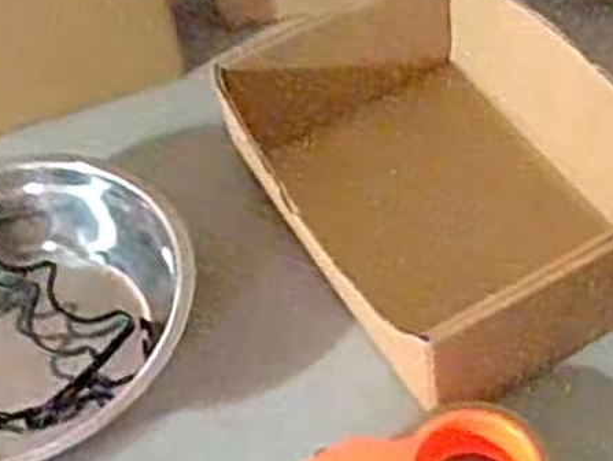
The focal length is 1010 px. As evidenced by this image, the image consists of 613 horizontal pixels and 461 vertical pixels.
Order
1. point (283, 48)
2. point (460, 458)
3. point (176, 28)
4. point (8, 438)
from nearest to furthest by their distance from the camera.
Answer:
point (460, 458) → point (8, 438) → point (283, 48) → point (176, 28)

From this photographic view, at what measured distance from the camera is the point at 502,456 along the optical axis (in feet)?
1.979

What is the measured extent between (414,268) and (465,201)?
2.69 inches

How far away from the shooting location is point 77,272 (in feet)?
2.473

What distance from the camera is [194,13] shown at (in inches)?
35.63

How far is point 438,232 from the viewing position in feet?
2.676

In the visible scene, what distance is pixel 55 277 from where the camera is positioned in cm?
75.2

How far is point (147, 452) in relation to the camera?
71.0 cm

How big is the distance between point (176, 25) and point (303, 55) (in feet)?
0.555

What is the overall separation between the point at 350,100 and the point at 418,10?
0.090 meters

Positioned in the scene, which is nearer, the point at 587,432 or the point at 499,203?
the point at 587,432

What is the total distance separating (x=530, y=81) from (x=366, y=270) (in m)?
0.202

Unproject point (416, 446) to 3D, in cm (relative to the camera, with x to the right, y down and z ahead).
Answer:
(6.7, 13.1, 60.6)

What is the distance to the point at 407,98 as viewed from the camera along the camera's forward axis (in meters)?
0.812

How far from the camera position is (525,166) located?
31.68 inches

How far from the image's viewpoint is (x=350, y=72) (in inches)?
31.50

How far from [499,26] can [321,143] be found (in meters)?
0.171

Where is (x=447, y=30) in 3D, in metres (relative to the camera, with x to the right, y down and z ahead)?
(0.114, -0.160, 0.810)

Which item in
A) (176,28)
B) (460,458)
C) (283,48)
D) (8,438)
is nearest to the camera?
(460,458)

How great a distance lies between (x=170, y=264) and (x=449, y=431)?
0.219m

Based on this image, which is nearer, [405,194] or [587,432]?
[587,432]

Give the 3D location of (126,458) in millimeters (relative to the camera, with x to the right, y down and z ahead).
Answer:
(-125, 160, 709)

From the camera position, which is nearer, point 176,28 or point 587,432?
point 587,432
